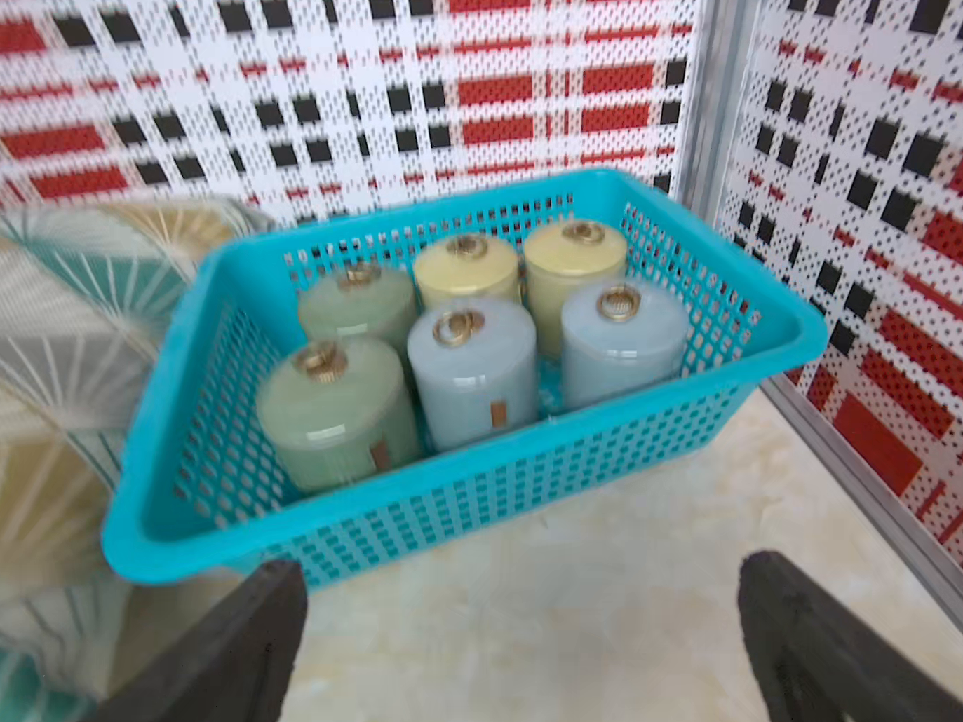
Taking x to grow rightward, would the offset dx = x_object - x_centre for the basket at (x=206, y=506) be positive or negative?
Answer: Negative
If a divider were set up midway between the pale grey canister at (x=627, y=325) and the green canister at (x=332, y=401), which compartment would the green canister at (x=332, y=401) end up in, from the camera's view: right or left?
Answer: Left
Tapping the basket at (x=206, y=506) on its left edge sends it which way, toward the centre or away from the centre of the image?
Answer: Toward the centre
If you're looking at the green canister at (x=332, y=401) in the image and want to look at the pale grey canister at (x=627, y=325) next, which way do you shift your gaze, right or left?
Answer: Right
